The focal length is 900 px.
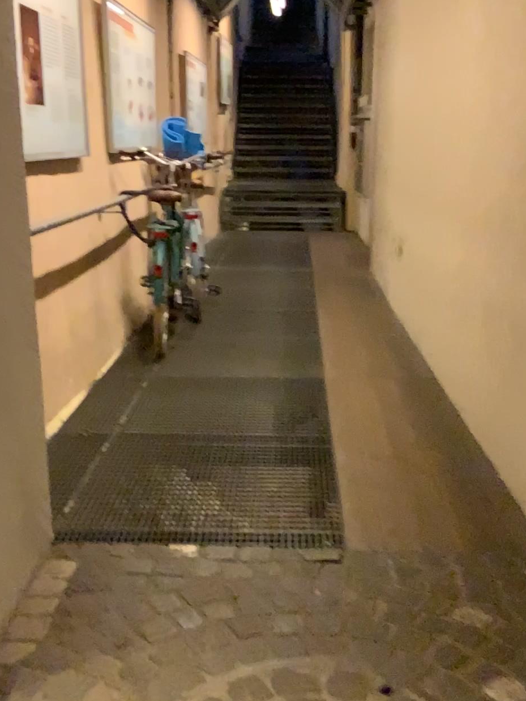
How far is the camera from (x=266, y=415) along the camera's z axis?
413 centimetres

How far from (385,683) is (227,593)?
59cm

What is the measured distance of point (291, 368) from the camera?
4968 millimetres

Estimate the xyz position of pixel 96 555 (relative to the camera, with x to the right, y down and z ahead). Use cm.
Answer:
(-50, 62, 270)

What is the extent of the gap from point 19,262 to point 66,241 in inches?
83.4

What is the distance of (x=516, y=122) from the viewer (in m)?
3.34

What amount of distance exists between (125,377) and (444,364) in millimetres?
1671

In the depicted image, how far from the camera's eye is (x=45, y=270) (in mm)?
4061

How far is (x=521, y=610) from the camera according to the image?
2.39 m

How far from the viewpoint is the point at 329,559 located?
8.87ft

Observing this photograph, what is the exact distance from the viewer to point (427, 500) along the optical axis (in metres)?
3.15

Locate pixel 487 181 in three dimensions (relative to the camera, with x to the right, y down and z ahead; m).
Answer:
(0.94, -0.70, 3.81)

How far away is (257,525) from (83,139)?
2.53 m

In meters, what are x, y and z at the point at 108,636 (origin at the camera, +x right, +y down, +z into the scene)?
(-0.39, 0.73, 2.26)

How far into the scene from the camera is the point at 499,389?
348 centimetres

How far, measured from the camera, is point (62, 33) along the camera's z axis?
416 cm
